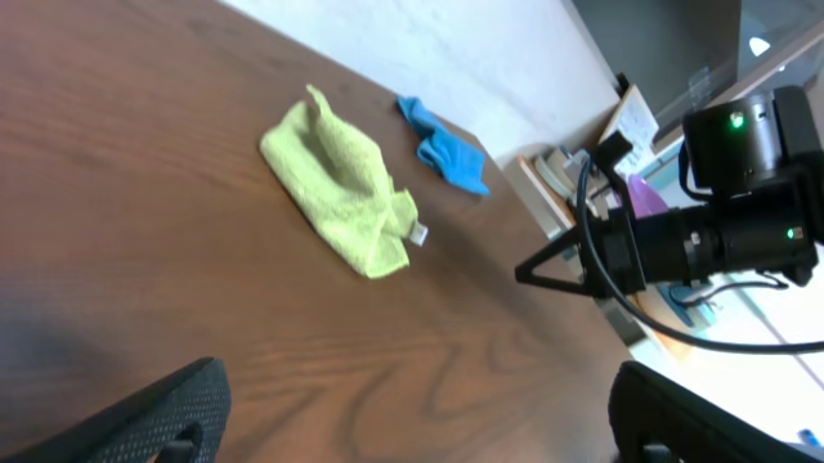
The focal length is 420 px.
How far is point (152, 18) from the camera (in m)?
0.419
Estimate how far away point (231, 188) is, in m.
0.348
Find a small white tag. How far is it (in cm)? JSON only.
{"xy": [419, 232], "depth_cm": 46.8}
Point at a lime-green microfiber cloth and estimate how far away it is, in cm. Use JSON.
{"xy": [322, 154], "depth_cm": 44.8}
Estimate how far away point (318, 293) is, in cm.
34.4
